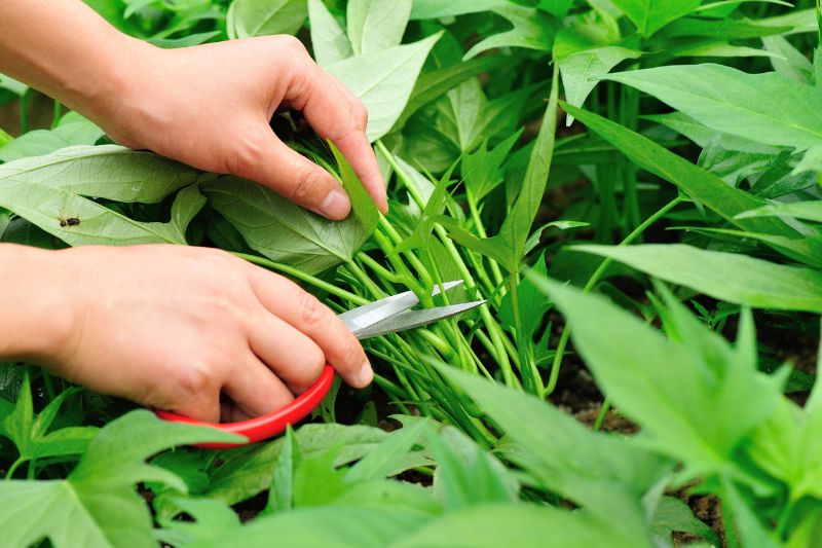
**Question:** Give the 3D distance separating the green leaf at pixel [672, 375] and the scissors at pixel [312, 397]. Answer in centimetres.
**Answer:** 20.9 cm.

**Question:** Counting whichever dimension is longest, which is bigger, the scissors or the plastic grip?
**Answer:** The scissors.

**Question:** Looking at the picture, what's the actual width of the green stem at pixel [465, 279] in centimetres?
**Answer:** 0.4 cm.

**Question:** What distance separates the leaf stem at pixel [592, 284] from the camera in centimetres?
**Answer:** 65.3 cm.

